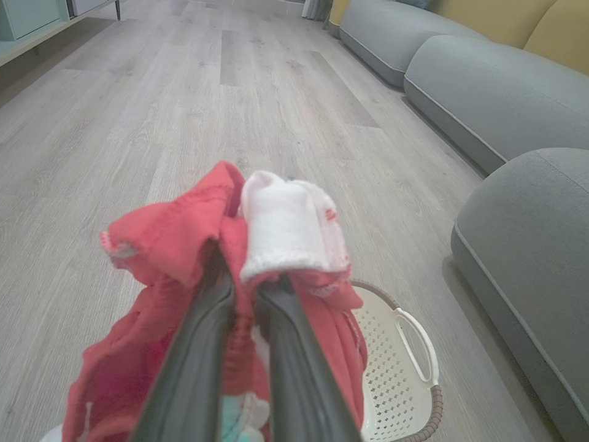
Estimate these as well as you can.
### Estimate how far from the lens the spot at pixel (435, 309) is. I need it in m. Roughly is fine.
Around 0.73 m.

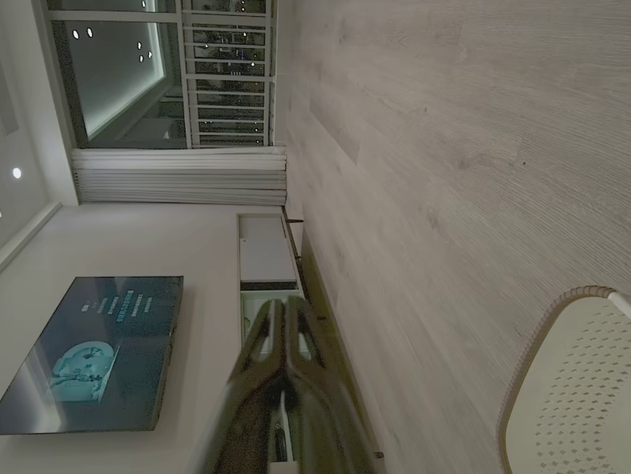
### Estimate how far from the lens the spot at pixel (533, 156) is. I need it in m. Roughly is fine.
Around 0.71 m.

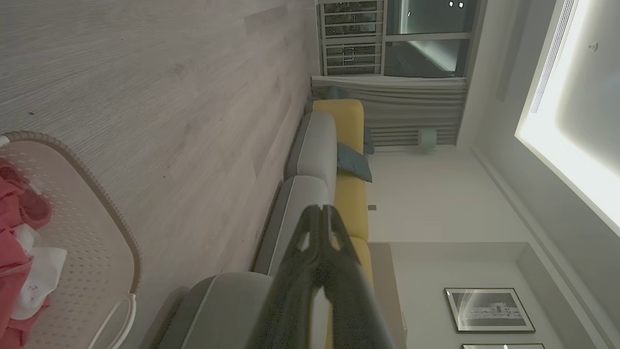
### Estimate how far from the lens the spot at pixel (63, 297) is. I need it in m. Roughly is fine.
Around 0.45 m.

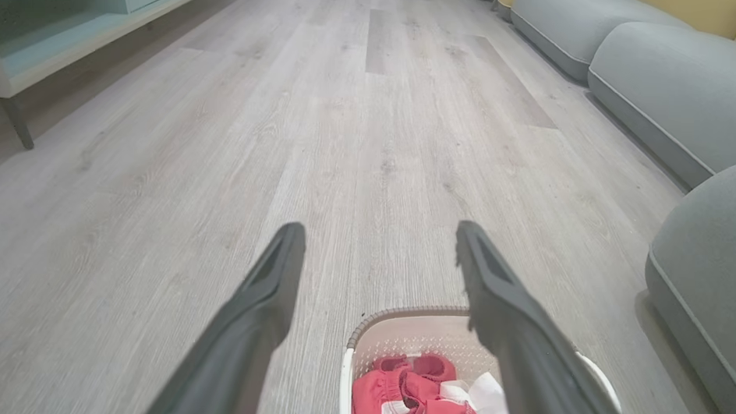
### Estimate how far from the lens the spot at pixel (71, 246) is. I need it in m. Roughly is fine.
Around 0.73 m.

